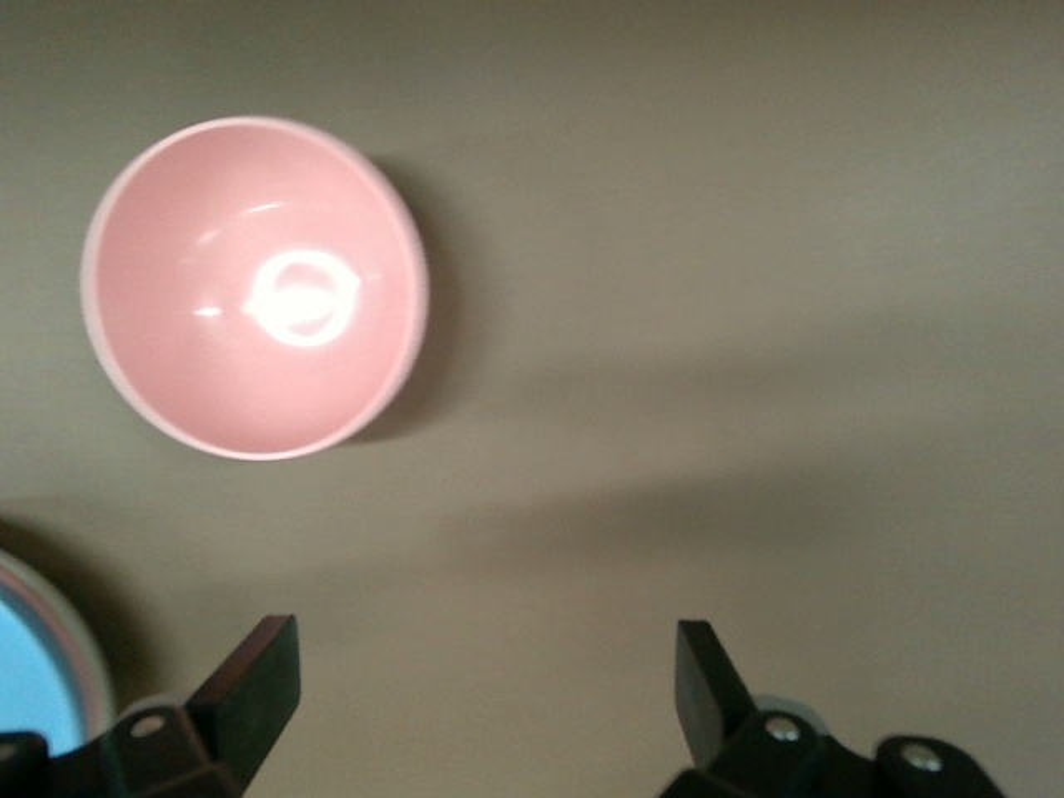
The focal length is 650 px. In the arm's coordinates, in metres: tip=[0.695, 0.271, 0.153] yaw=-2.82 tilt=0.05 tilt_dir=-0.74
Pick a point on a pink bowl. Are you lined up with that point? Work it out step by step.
Pink bowl: pixel (256, 283)
Where the gripper would land: (518, 497)
Error right in the picture ≈ -0.122 m
Error up in the picture ≈ 0.106 m
Picture right, in the arm's axes = (cos(yaw), sin(yaw)) = (cos(-2.82), sin(-2.82)) = (-0.949, -0.316)
Picture up, in the arm's axes = (-sin(yaw), cos(yaw)) = (0.316, -0.949)
Move = error right * picture right + error up * picture up = -0.122 * (-0.949, -0.316) + 0.106 * (0.316, -0.949) = (0.149, -0.062) m
New position = tip + move = (0.695, 0.271) + (0.149, -0.062) = (0.844, 0.209) m
Distance to move = sqrt(0.149^2 + (-0.062)^2) = 0.161 m
Lined up (within 0.02 m)? 0.161 >= 0.02, so no
